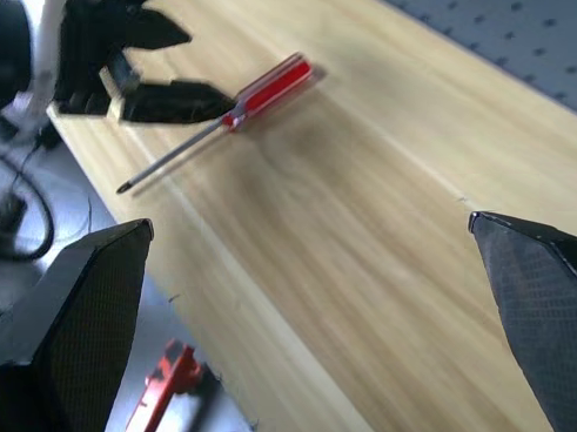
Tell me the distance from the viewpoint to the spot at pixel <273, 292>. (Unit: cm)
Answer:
Maybe 29.5 centimeters.
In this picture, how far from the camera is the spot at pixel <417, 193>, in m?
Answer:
0.305 meters, roughly.
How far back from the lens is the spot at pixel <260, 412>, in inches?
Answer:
Estimated at 10.6 inches.
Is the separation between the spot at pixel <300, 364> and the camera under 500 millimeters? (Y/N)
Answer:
Y
